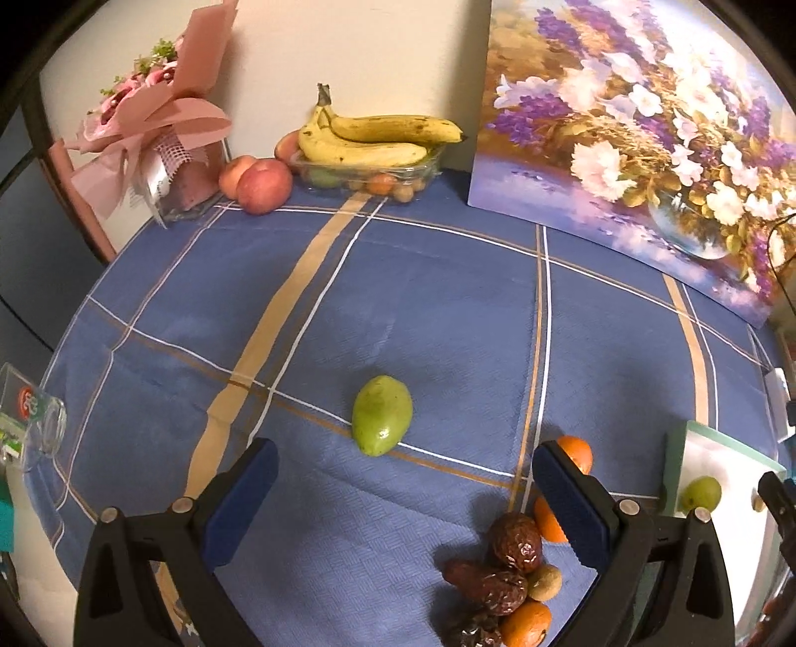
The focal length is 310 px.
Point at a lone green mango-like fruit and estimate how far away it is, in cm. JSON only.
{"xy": [382, 421], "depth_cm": 17.9}
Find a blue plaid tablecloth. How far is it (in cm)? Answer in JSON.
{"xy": [447, 298], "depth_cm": 26.1}
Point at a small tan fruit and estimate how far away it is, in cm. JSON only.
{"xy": [544, 583], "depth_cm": 13.2}
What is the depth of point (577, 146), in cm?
23.9
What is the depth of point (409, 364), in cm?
23.0
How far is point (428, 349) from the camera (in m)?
0.237
